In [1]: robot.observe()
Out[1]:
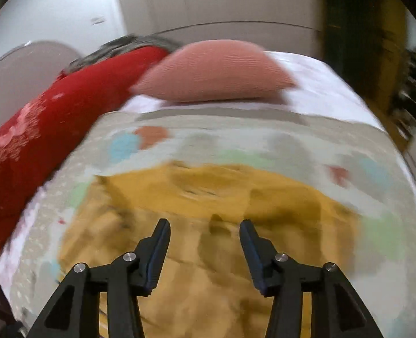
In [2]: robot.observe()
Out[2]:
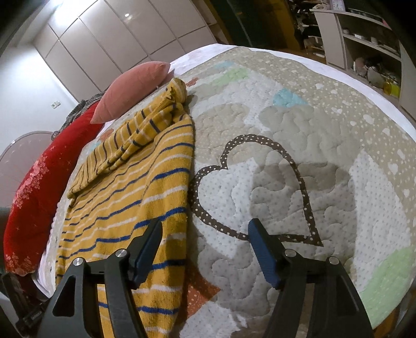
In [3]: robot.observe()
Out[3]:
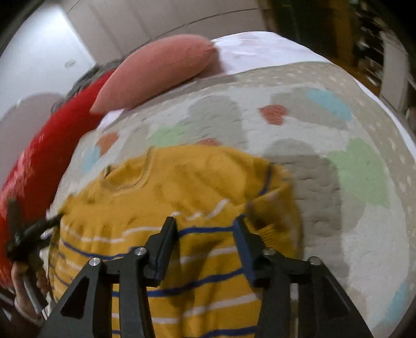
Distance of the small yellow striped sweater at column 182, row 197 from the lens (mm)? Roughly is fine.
Approximately 137 mm.

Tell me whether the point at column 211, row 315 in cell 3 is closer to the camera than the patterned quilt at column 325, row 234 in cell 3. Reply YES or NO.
YES.

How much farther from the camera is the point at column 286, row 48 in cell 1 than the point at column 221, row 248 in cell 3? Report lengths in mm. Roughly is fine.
1312 mm.

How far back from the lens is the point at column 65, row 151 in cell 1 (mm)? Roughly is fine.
Approximately 384 mm.

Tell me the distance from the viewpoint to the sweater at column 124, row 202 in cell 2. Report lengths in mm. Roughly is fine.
Approximately 189 mm.

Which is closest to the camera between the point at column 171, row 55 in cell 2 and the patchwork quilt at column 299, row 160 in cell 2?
The patchwork quilt at column 299, row 160 in cell 2.

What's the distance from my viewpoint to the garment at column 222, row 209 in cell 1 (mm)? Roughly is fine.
Approximately 215 mm.

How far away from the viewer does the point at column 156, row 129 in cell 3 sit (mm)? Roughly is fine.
Approximately 287 mm.

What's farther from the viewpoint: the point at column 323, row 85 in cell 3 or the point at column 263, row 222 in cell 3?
The point at column 323, row 85 in cell 3.

